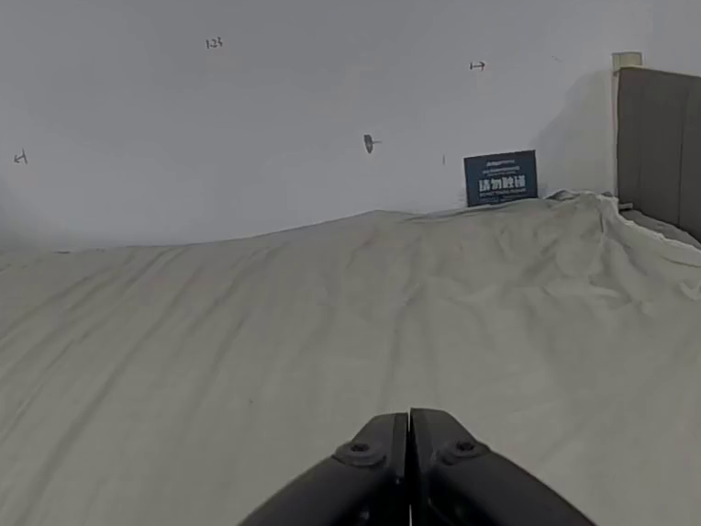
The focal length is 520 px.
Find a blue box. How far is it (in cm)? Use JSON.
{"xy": [495, 175], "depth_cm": 127.5}
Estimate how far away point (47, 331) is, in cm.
76.0
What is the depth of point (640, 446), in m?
0.449
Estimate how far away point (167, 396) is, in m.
0.599
